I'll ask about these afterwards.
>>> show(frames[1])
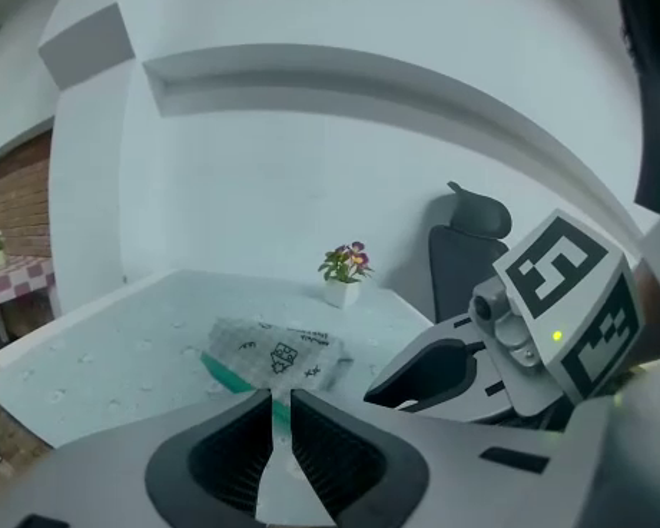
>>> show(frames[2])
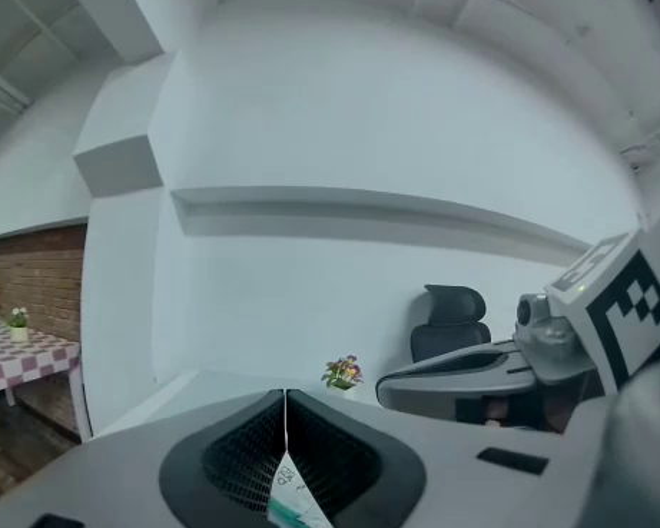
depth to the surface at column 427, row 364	0.169 meters
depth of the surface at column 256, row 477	0.063 meters
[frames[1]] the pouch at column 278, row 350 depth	0.196 meters
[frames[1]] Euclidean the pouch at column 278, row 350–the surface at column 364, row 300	0.441 meters
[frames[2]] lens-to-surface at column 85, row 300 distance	0.528 meters
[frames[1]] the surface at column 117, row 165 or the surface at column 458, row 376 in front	The surface at column 458, row 376
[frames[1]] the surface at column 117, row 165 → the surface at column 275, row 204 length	0.516 meters
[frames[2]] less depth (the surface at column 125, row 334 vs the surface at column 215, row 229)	The surface at column 125, row 334
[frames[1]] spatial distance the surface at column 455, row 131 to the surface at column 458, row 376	0.938 meters
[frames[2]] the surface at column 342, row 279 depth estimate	0.895 meters
